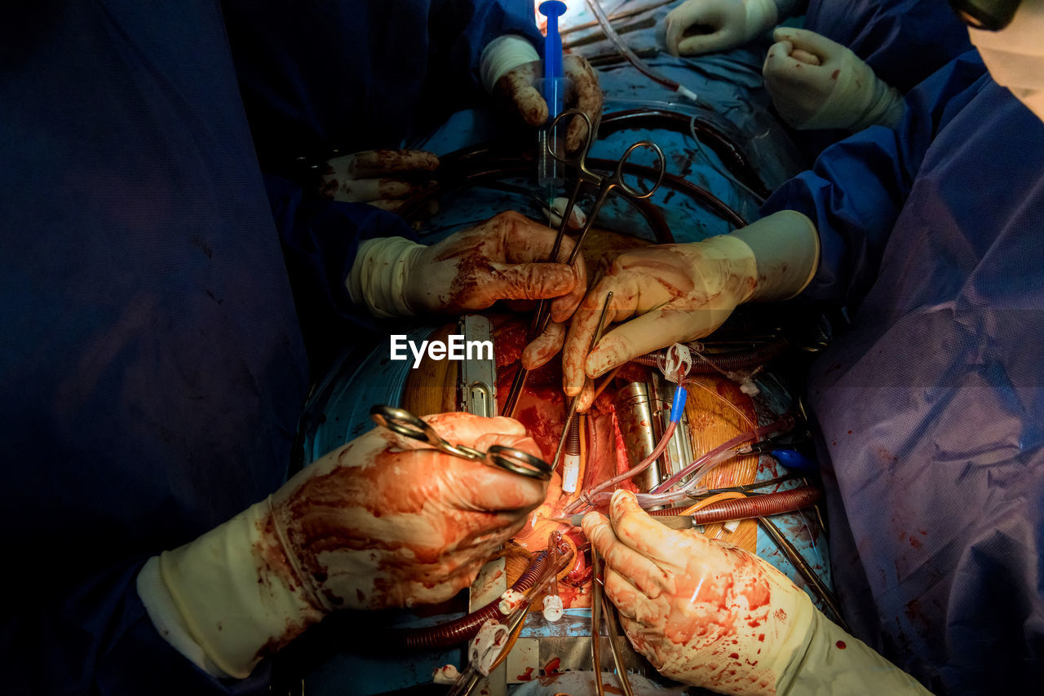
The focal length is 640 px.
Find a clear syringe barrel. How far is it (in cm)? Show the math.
Location: (551, 138)
Edges: (548, 186), (555, 78)
Size in pixels = sqrt((555 - 548)**2 + (186 - 78)**2) = 108 px
Real size ~ 9.5 cm
Distance = focal length * real size / size in pixels = 640 * 9.5 / 108 = 56.3 cm
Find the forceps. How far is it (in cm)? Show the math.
Location: (601, 196)
Edges: (503, 413), (641, 140)
Size in pixels = sqrt((641 - 503)**2 + (413 - 140)**2) = 306 px
Real size ~ 20.0 cm
Distance = focal length * real size / size in pixels = 640 * 20.0 / 306 = 41.8 cm
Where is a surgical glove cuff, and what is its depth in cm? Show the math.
Location: (239, 592)
Edges: (216, 527), (262, 656)
Size in pixels = sqrt((262 - 216)**2 + (656 - 527)**2) = 137 px
Real size ~ 6.9 cm
Distance = focal length * real size / size in pixels = 640 * 6.9 / 137 = 32.2 cm
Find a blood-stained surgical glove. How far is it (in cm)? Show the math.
Location: (349, 539)
Edges: (155, 620), (537, 454)
Size in pixels = sqrt((537 - 155)**2 + (620 - 454)**2) = 417 px
Real size ~ 21.0 cm
Distance = focal length * real size / size in pixels = 640 * 21.0 / 417 = 32.2 cm
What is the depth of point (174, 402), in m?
0.353
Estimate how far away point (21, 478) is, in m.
0.286
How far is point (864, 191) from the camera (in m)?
0.471
